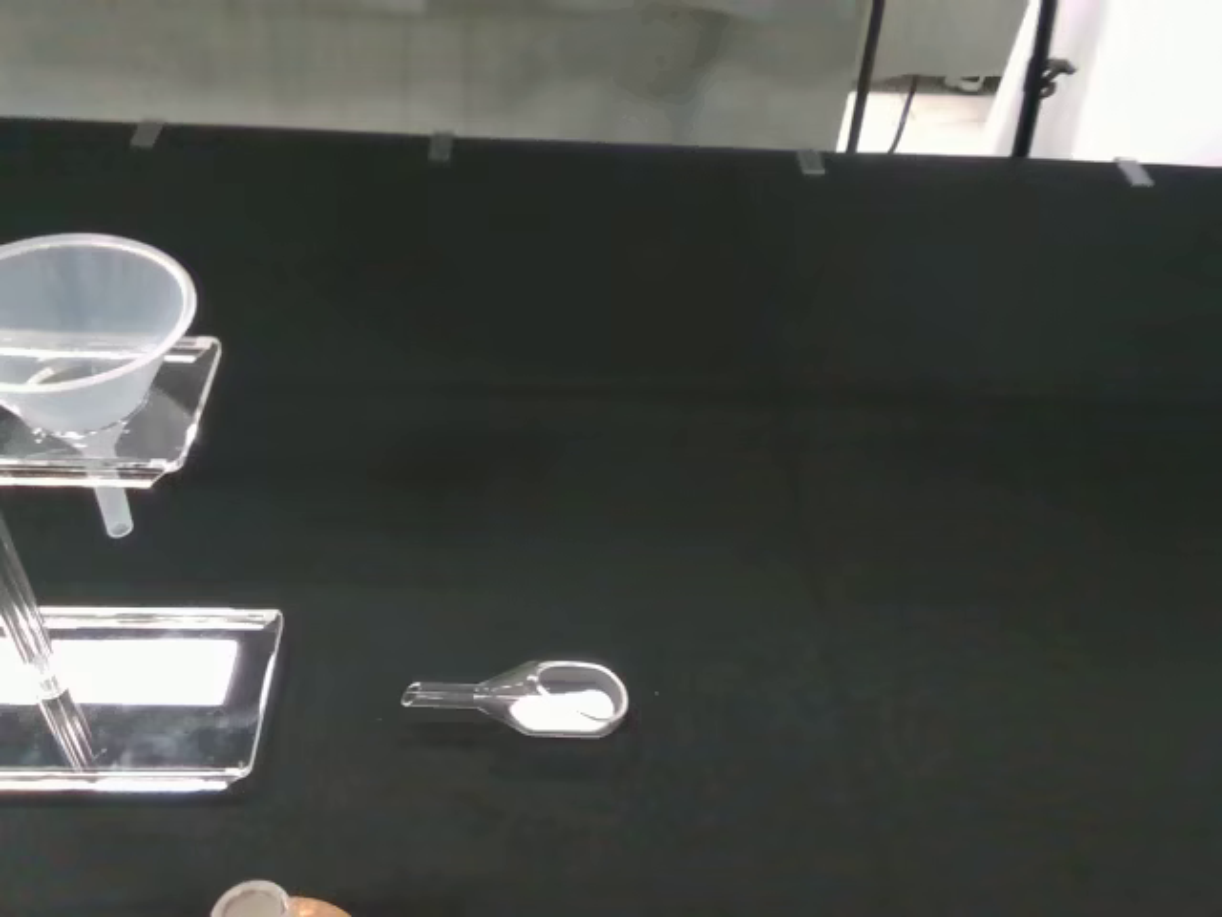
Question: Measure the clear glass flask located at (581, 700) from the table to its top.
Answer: I'd say 18mm.

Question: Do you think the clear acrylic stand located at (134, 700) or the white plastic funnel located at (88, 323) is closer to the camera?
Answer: The white plastic funnel sits closer.

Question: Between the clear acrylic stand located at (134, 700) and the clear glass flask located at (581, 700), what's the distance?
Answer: The distance is about 208mm.

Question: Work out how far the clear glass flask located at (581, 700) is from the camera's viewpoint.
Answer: I'd say 562mm.

